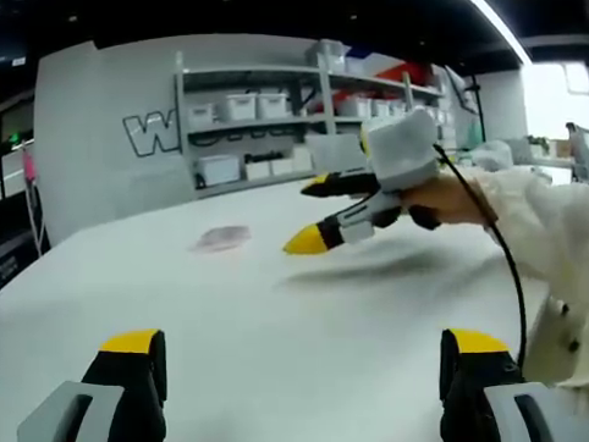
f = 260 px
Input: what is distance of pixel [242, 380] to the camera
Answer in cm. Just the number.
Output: 14.7
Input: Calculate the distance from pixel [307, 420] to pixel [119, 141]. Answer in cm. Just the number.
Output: 288.3
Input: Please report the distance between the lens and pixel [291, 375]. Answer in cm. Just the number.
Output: 14.9
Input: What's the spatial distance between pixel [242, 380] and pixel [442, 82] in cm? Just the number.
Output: 455.7
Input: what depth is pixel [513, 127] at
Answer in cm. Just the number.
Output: 341.6
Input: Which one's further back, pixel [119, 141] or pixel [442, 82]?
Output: pixel [442, 82]
